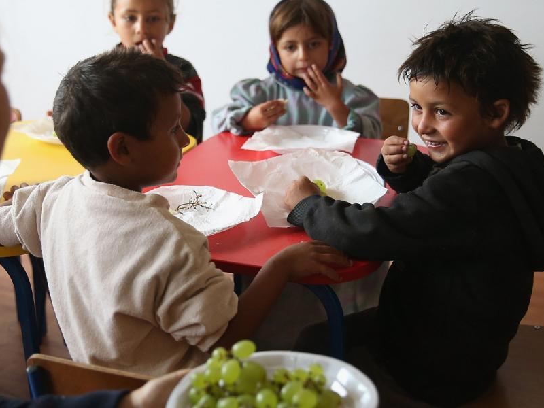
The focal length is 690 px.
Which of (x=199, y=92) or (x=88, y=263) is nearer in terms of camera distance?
(x=88, y=263)

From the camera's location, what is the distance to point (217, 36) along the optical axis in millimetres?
3326

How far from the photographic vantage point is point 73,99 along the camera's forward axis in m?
1.19

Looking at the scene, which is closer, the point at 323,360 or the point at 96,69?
the point at 323,360

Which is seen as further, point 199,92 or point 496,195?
point 199,92

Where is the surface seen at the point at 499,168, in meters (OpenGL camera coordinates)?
(0.41, 0.06, -1.27)

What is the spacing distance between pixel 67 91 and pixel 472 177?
745 mm

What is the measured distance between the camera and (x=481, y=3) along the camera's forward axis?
2.86 meters

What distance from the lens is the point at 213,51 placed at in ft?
11.0

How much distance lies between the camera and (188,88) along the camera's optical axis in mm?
2398

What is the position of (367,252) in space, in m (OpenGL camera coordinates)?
(0.18, -0.09, -1.29)

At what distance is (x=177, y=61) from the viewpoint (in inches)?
99.5

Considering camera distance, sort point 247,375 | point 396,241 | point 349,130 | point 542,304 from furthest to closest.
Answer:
1. point 542,304
2. point 349,130
3. point 396,241
4. point 247,375

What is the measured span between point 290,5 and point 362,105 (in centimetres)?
41

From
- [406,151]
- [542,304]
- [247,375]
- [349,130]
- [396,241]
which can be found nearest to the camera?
[247,375]

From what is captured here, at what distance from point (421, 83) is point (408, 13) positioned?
1695mm

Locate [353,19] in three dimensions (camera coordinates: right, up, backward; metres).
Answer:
(0.36, 0.81, -3.05)

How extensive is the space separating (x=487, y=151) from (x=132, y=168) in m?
0.66

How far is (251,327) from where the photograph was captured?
3.85ft

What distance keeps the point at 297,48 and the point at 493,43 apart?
1.08 metres

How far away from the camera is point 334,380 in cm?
68

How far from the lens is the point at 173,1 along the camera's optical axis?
8.59ft

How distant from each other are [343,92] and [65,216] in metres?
1.40
